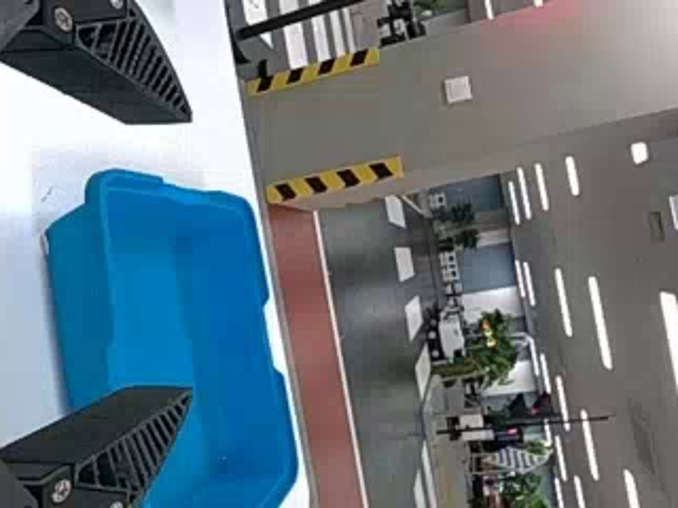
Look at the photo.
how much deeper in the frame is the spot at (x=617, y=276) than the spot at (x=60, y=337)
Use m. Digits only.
4.80
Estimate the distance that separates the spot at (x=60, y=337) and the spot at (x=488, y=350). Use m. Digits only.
9.60
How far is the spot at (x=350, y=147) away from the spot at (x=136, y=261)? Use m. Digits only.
2.17
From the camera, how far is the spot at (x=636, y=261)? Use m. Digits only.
4.46
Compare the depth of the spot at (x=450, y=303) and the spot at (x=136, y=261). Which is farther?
spot at (x=450, y=303)
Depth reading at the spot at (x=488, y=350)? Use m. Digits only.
9.18
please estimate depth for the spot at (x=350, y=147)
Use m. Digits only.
2.53
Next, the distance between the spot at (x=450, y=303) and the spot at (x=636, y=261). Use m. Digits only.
6.22
